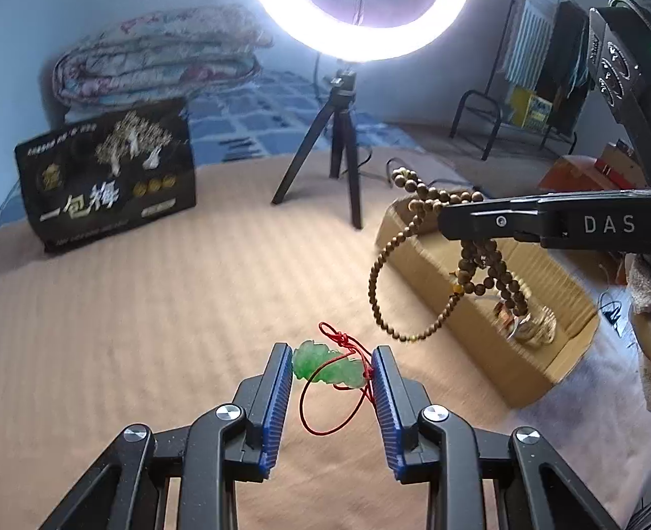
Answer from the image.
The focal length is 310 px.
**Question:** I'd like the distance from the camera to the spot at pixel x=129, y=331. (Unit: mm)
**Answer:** The spot at pixel x=129, y=331 sits about 251 millimeters away.

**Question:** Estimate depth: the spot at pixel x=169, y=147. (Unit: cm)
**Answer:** 33.6 centimeters or so.

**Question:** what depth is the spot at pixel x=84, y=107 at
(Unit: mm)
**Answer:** 666 millimeters or so.

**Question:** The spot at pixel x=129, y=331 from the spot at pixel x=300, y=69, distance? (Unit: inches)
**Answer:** My estimate is 63.5 inches.

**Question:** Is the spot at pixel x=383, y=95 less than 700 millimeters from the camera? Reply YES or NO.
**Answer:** NO

